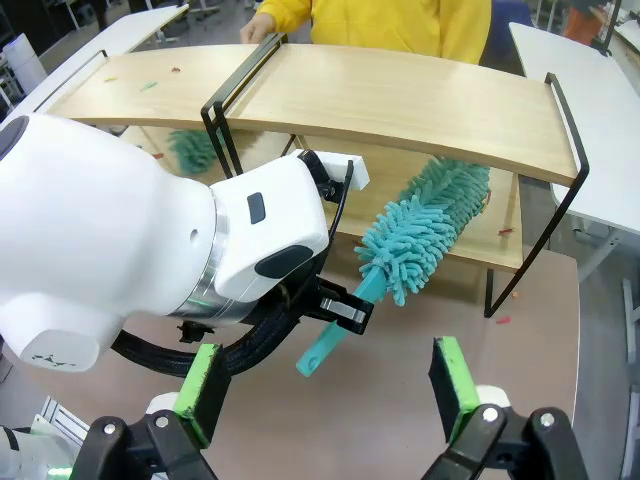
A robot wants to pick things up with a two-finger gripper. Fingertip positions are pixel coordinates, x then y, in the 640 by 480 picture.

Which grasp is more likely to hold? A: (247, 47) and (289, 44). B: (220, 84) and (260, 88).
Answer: B

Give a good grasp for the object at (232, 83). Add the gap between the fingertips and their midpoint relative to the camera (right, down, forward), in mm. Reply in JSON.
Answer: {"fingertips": [[227, 75], [271, 76]], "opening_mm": 64, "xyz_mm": [-93, -221, 424]}

